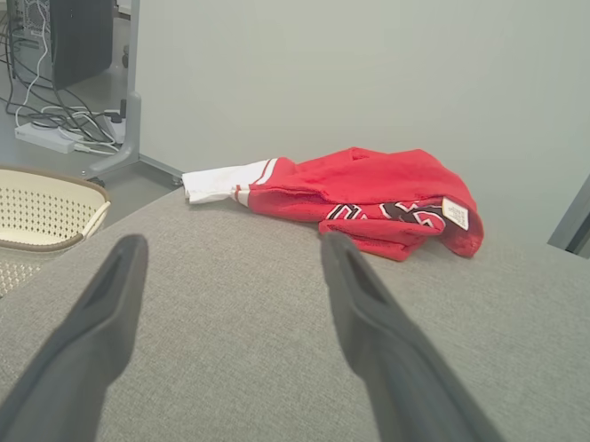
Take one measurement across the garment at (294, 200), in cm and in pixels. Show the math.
True size ≈ 28.0 cm
Endpoints: (187, 198), (477, 206)
Apparent size = √((477 − 187)² + (206 − 198)²) = 290 px
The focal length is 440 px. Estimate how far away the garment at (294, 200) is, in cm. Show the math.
Distance = focal length × true size / apparent size = 440 × 28.0 / 290 = 42.5 cm
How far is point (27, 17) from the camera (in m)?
1.583
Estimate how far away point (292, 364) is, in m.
0.291
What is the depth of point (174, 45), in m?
1.031
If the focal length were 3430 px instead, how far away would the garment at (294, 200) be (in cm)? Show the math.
Distance = focal length × true size / apparent size = 3430 × 28.0 / 290 = 331.2 cm
